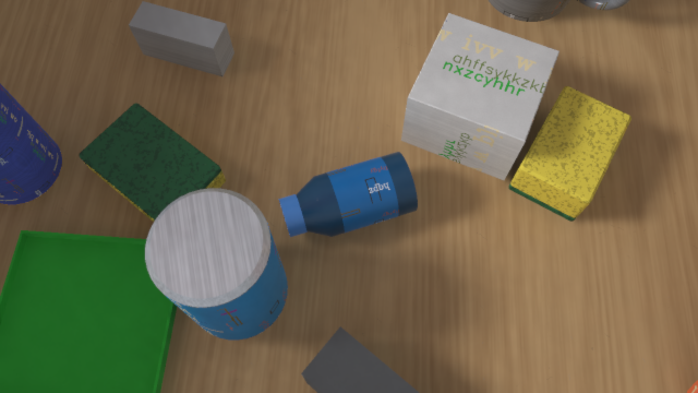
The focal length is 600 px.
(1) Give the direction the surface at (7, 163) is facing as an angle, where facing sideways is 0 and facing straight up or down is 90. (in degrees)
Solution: 0°.
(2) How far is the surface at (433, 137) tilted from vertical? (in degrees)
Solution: 0°.
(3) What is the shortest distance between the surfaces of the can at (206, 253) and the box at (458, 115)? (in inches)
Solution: 5.6 inches.
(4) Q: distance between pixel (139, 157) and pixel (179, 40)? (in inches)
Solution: 4.2 inches.
